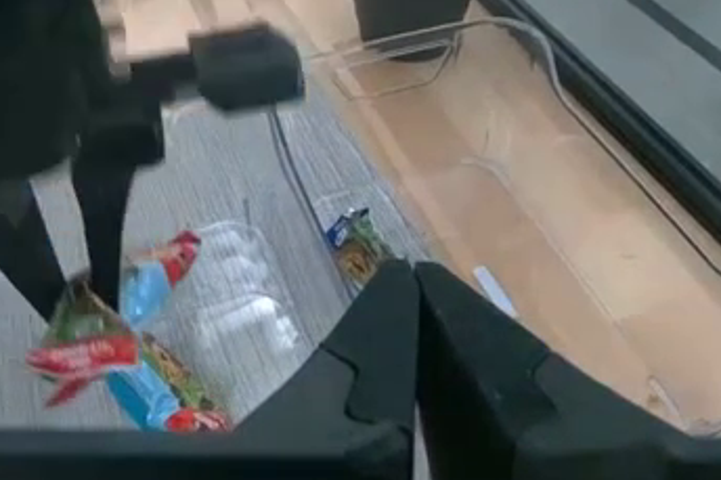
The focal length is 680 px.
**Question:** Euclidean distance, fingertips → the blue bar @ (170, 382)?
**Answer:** 10.4 inches

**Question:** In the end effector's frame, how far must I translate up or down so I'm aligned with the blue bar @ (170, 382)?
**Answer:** down: 6.2 inches

